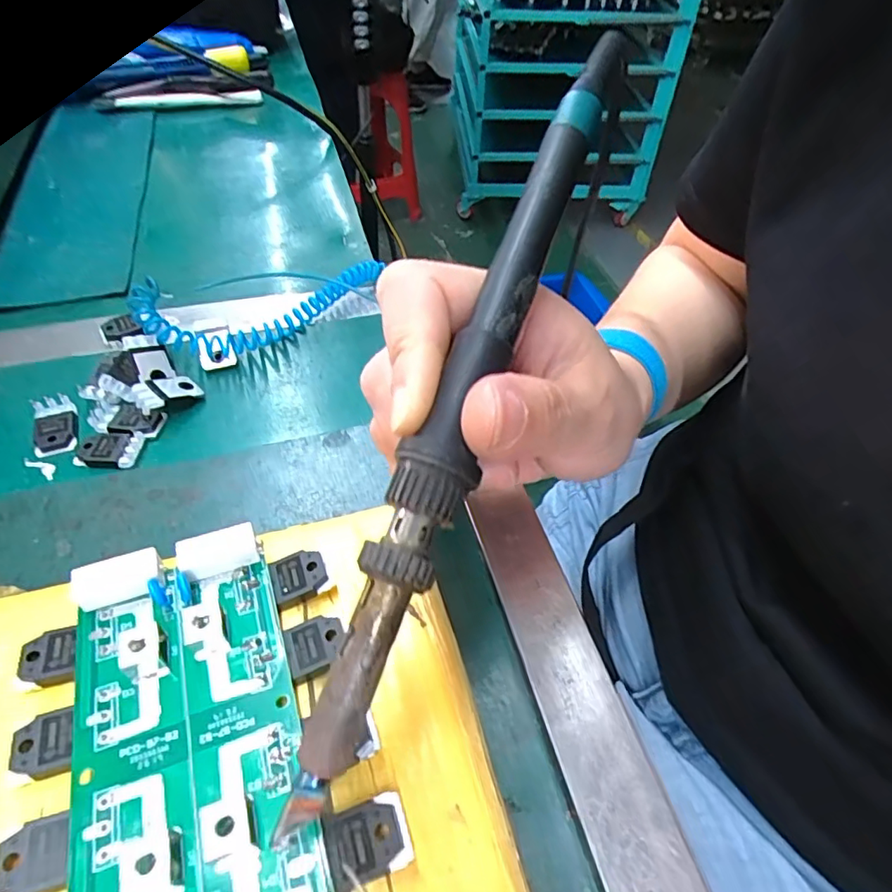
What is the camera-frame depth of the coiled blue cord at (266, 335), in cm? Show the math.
Edges: (128, 306), (374, 286)
True size parallel to the image plane ≈ 12.7 cm
Size in the image = √((374 − 128)² + (306 − 286)²) = 247 px
Focal length ≈ 560 px
Depth = focal length × true size ÷ size in the image = 560 × 12.7 ÷ 247 = 28.8 cm
